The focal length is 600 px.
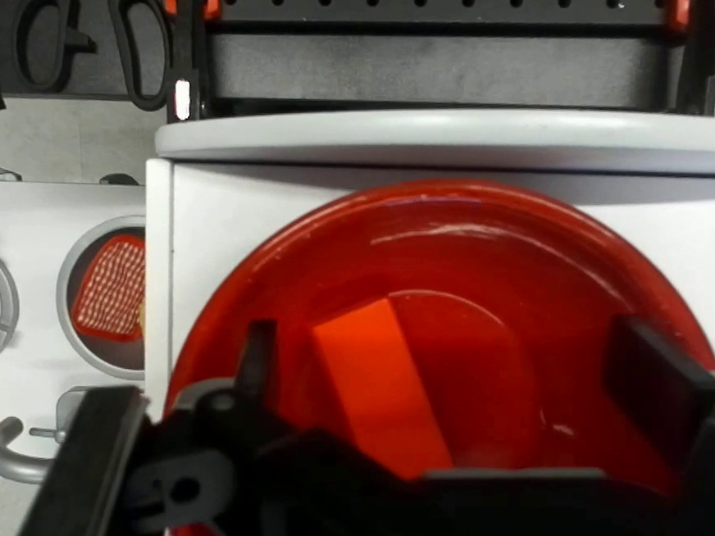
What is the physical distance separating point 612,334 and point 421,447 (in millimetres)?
75

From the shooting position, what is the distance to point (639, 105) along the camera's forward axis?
346 mm

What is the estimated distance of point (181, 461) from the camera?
10.8 centimetres

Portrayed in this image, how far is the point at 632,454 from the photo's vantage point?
0.18 m

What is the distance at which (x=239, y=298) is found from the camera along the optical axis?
0.555 ft

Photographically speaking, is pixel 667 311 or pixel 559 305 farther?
pixel 559 305

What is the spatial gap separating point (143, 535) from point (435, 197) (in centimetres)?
11.0

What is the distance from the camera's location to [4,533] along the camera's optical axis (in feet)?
3.48

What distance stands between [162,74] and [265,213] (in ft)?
0.55

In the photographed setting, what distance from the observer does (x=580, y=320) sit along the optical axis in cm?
18.9

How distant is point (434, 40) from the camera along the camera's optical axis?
0.34 m

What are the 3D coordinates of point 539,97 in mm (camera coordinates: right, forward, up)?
(102, 344, 96)

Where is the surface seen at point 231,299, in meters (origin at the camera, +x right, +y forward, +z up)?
(-0.035, 0.167, -0.009)

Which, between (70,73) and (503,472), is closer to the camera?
(503,472)

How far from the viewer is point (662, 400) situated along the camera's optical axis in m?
0.14

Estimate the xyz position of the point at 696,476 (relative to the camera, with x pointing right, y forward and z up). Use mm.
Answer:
(49, 88, -30)

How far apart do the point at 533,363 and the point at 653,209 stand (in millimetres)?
73

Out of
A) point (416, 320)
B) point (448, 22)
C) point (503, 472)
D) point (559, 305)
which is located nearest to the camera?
point (503, 472)

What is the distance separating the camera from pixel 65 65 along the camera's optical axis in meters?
0.34

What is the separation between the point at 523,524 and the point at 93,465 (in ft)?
0.22

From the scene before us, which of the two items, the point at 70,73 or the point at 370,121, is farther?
the point at 70,73

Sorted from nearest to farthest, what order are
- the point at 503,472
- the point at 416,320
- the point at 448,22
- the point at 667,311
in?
the point at 503,472 < the point at 667,311 < the point at 416,320 < the point at 448,22

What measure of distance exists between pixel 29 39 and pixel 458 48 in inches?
9.57
